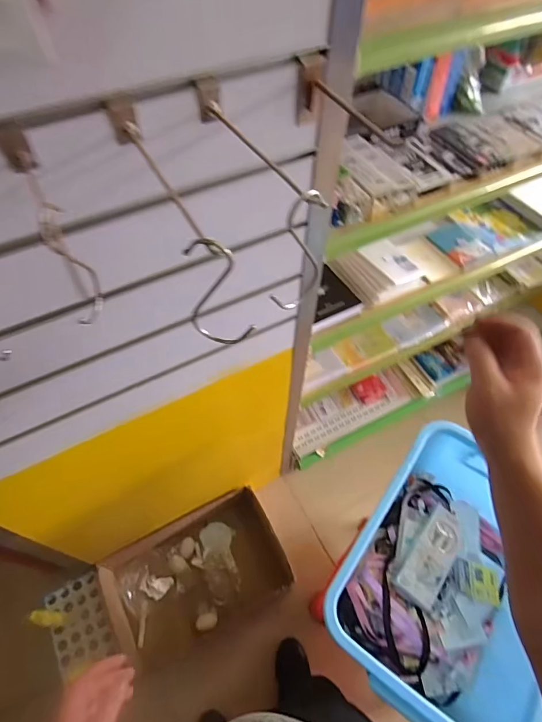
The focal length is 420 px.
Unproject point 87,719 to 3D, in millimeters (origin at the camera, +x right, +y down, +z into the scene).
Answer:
(-191, 372, 438)

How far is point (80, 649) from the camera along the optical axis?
1139 millimetres

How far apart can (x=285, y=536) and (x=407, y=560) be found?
673 millimetres

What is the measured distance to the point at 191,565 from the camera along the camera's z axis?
4.374 feet

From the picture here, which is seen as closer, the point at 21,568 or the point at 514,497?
the point at 514,497

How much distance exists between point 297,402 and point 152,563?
0.75 m

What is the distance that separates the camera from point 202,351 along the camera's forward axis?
29.58 inches

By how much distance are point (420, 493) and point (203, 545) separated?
74.2 cm

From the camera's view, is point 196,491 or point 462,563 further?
point 196,491

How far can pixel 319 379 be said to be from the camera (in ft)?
3.91

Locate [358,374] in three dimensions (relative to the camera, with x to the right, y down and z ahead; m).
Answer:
(0.251, 0.039, 1.208)

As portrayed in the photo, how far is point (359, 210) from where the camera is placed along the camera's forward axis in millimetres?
692

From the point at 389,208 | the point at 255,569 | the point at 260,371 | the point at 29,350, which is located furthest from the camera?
the point at 255,569

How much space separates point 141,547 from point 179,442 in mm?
390

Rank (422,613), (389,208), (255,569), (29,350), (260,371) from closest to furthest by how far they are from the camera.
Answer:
(29,350) < (389,208) < (422,613) < (260,371) < (255,569)

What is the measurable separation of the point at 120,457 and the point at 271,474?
50.8 cm

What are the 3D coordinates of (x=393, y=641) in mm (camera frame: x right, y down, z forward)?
(232, 531, 799)

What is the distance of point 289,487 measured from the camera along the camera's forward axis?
1471 millimetres

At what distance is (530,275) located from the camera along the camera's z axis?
1375 mm

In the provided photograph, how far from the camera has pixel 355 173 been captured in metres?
0.71

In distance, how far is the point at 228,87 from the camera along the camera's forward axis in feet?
1.31

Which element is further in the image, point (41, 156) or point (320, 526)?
point (320, 526)

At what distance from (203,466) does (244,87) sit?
107.4 centimetres
